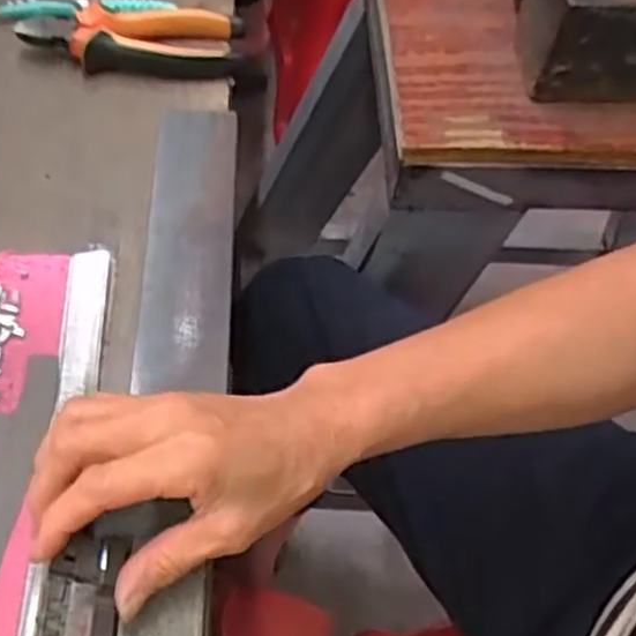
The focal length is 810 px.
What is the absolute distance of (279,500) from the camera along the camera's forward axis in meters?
0.343

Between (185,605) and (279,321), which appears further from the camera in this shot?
(279,321)

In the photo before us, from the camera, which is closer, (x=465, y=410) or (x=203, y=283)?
(x=465, y=410)

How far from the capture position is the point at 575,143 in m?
0.584

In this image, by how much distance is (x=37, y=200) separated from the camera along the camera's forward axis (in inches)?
18.71

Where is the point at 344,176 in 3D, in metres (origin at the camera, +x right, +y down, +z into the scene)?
(0.028, -0.175, 1.014)

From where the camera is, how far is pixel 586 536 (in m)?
0.543

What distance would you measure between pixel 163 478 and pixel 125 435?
0.092 ft

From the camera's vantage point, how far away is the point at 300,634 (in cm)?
102.3

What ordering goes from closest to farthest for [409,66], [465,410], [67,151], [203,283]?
[465,410] → [203,283] → [67,151] → [409,66]

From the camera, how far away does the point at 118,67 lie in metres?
0.534

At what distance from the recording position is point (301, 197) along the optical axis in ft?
3.444

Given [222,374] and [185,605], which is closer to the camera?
[185,605]

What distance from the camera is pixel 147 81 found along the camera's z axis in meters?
0.533

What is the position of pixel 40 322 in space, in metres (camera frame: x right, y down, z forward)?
(-0.147, 0.003, 0.410)

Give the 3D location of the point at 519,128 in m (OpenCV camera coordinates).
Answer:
(0.136, -0.131, 0.588)

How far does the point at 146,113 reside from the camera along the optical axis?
52.1cm

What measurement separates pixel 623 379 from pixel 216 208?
0.770ft

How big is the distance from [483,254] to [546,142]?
0.115m

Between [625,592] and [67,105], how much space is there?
446mm

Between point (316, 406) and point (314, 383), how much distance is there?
0.74 inches

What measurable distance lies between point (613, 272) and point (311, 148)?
1.940 feet

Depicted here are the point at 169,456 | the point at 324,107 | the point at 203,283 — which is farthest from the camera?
the point at 324,107
